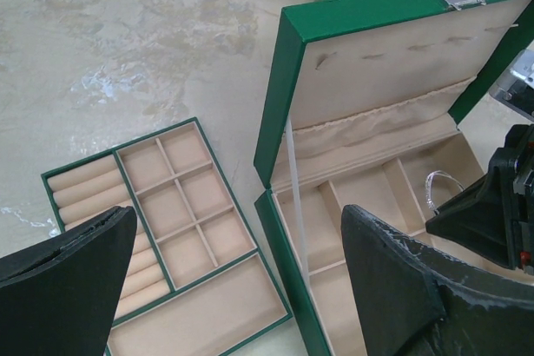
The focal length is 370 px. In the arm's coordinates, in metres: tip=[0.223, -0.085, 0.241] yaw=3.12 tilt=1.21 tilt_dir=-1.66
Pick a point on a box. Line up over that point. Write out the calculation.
Box: at (392, 56)
Spot straight below the gripper: (206, 263)
Gap right in the image ≈ 0.121 m
Gap up in the image ≈ 0.134 m
Image right, in the arm's axes = (cos(yaw), sin(yaw)) = (cos(3.12), sin(3.12)) = (-1.000, 0.022)
Image up, in the arm's axes = (-sin(yaw), cos(yaw)) = (-0.022, -1.000)
Move = gap right × image right + gap up × image up = 0.121 × (-1.000, 0.022) + 0.134 × (-0.022, -1.000) = (-0.124, -0.131) m
Target = tip + move = (0.223, -0.085) + (-0.124, -0.131) = (0.099, -0.216) m
Distance to move = √((-0.124)² + (-0.131)²) = 0.180 m
Lined up before moving (within 0.02 m)? 0.180 ≥ 0.02, so no
